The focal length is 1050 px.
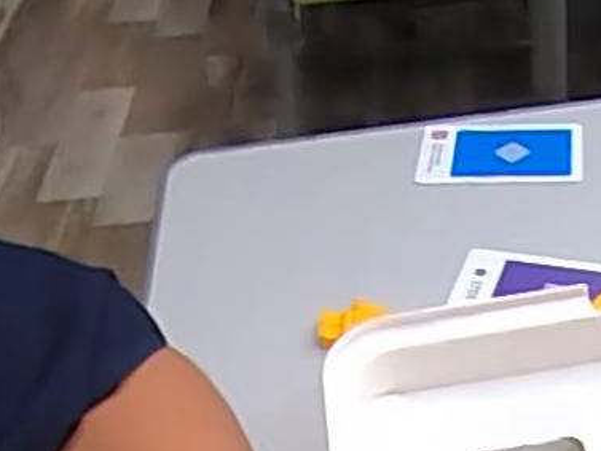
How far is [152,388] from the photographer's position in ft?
1.024

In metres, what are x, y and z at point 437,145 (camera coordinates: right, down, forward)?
(0.074, -0.042, 0.558)

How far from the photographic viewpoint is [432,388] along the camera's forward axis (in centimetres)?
32.6

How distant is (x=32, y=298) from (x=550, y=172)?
0.293m

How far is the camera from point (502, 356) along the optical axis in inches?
12.75

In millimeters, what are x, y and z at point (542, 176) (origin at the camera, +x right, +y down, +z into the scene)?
(122, -25, 516)

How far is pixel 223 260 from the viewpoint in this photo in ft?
2.002

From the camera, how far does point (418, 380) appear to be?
0.325m

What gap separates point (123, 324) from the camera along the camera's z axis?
0.334m

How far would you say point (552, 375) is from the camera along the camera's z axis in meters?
0.321

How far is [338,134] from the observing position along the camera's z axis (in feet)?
1.857

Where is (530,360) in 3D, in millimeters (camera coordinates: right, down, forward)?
(73, 43, 324)

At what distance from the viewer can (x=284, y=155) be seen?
57.4 cm
